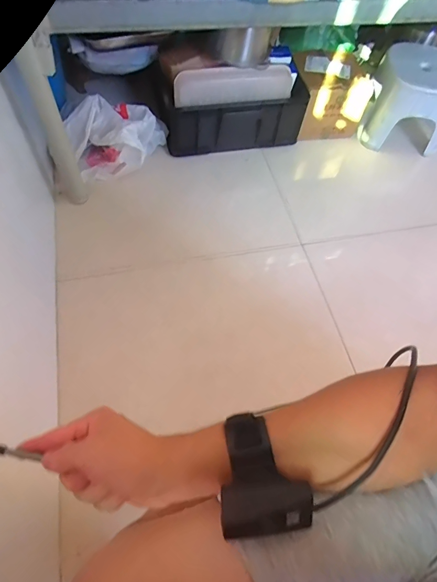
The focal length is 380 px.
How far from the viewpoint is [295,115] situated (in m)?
1.051

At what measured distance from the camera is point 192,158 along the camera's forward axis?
106.5cm

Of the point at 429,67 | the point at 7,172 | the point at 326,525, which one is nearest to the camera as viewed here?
the point at 326,525

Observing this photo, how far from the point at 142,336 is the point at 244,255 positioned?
31.0 cm

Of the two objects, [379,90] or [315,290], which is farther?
[379,90]

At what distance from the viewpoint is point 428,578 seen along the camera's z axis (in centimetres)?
31.8

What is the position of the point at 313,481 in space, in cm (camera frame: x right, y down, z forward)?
(7.8, 15.6, 30.9)

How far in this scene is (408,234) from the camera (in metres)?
1.017

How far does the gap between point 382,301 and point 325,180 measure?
19.75 inches

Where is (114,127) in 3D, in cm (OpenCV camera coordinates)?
(-26.1, -41.1, 94.9)

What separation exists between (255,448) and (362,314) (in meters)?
0.677

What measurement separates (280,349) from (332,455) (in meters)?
0.550

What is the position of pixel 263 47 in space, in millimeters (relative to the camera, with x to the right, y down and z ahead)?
(115, -624, 969)

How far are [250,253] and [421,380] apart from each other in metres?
0.642

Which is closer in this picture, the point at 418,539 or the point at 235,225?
the point at 418,539

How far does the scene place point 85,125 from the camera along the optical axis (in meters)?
0.962

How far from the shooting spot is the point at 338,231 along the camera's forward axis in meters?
1.283

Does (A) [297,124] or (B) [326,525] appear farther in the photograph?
(A) [297,124]

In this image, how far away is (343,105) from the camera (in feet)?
3.516

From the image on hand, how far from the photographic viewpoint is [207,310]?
2.868 feet

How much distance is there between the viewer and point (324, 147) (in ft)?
3.900

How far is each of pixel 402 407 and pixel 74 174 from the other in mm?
875

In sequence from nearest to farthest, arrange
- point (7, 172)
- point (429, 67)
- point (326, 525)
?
point (326, 525)
point (7, 172)
point (429, 67)
